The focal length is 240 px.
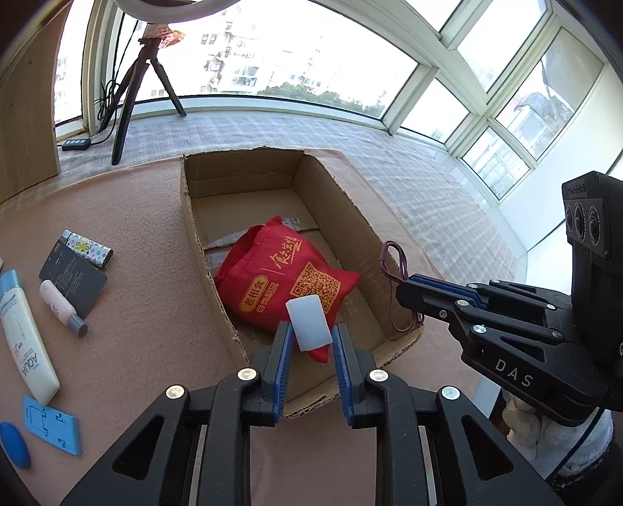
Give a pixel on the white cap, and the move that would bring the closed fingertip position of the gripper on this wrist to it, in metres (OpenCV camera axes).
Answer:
(308, 323), offset (-0.002, -0.006, -0.013)

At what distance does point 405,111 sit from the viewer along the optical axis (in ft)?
2.246

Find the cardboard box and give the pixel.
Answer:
(203, 249)

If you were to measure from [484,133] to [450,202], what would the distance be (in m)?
0.965

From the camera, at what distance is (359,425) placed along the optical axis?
0.063 metres

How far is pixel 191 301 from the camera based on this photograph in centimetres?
19.9

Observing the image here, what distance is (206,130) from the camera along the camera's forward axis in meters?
0.354

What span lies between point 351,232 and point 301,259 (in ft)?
0.307

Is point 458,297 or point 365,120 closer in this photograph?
point 458,297

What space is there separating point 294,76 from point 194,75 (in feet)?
0.823

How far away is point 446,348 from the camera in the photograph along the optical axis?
11.49 inches

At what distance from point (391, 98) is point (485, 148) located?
0.881 meters

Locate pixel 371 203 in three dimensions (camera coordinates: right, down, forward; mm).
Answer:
(104, -109, 405)

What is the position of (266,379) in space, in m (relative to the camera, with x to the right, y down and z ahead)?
(-0.017, 0.041, 0.078)

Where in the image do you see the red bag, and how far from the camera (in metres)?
[273,284], 0.188 metres

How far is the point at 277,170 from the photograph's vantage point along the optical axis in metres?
0.296

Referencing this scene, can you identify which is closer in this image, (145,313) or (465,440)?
(465,440)

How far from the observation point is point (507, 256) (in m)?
0.674

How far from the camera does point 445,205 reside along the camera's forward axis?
590mm
